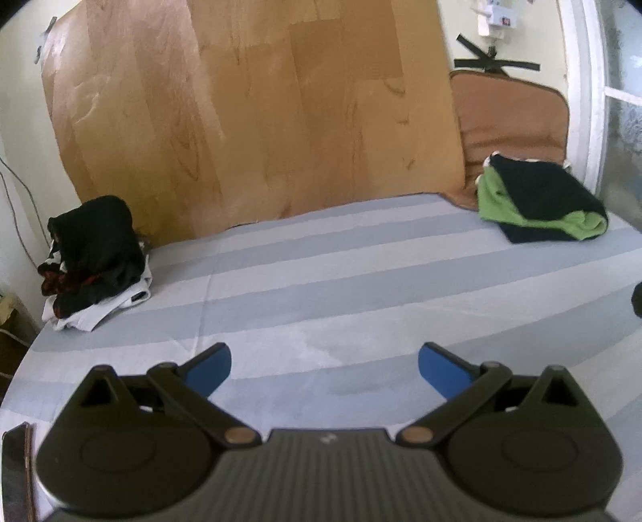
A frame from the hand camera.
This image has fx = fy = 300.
delta depth the wood-grain brown panel at (249, 113) vs the bed sheet at (361, 281) in inches?
4.0 inches.
Checking: how far is the point at (476, 356) from my camera right now in inches?
8.9 inches.
Out of the point at (456, 167) and the point at (462, 324), which one is the farther away?
The point at (456, 167).
Is it more than 7.5 inches from the camera to the point at (215, 31)?
Yep.
